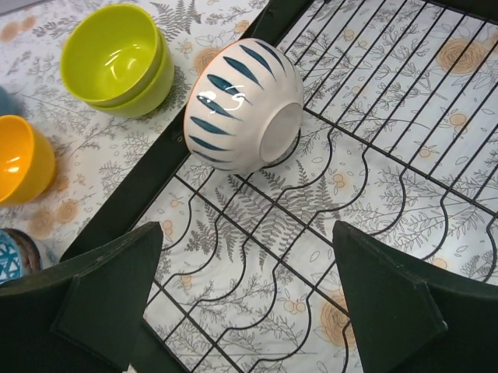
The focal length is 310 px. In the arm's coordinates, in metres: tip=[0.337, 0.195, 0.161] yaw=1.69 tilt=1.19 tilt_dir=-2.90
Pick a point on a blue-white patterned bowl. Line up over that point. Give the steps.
Blue-white patterned bowl: pixel (243, 122)
Going straight down, the gripper lands at: (294, 255)
Gap right in the image ≈ -0.014 m
Gap up in the image ≈ 0.081 m
Image right, in the arm's axes = (cos(yaw), sin(yaw)) = (cos(1.69), sin(1.69)) = (-0.119, 0.993)
Image up, in the arm's axes = (-sin(yaw), cos(yaw)) = (-0.993, -0.119)
Move = gap right × image right + gap up × image up = -0.014 × (-0.119, 0.993) + 0.081 × (-0.993, -0.119) = (-0.079, -0.024) m
Target = tip + move = (0.337, 0.195) + (-0.079, -0.024) = (0.258, 0.171) m
Distance to move = √((-0.079)² + (-0.024)²) = 0.083 m
Already lined up (within 0.02 m)? 0.083 ≥ 0.02, so no
